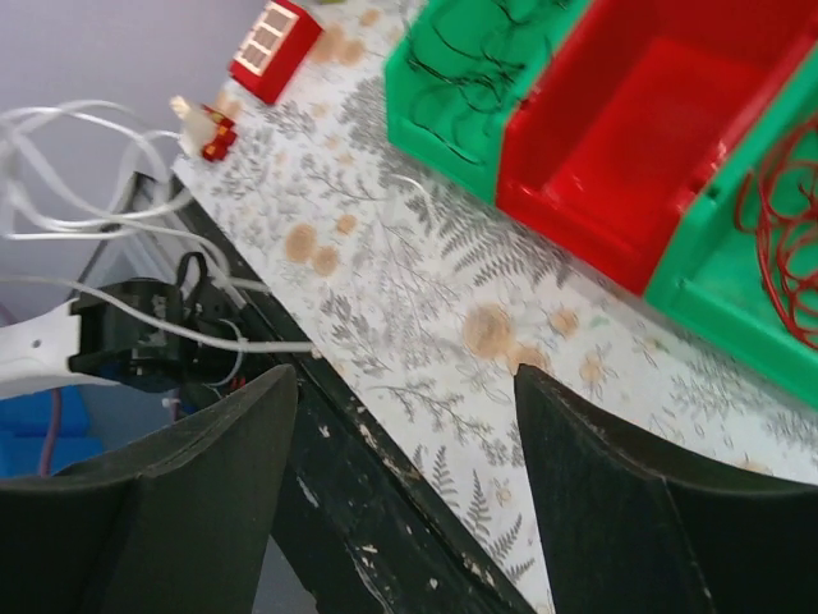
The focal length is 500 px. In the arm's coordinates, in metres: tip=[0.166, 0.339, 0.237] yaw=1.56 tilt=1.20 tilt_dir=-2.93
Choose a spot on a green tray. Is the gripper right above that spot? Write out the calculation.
Green tray: pixel (464, 24)
Where the gripper would land: (573, 416)
Gap right in the picture ≈ -0.042 m
Gap up in the picture ≈ 0.291 m
Picture right, in the arm's axes = (cos(yaw), sin(yaw)) = (cos(1.56), sin(1.56)) = (0.011, 1.000)
Picture up, in the arm's axes = (-sin(yaw), cos(yaw)) = (-1.000, 0.011)
Move = gap right · picture right + gap up · picture up = -0.042 · (0.011, 1.000) + 0.291 · (-1.000, 0.011) = (-0.291, -0.039) m
Target = tip + move = (0.166, 0.339) + (-0.291, -0.039) = (-0.125, 0.300) m
Length of the move = √((-0.291)² + (-0.039)²) = 0.294 m
Lined up (within 0.02 m)? 0.294 ≥ 0.02, so no
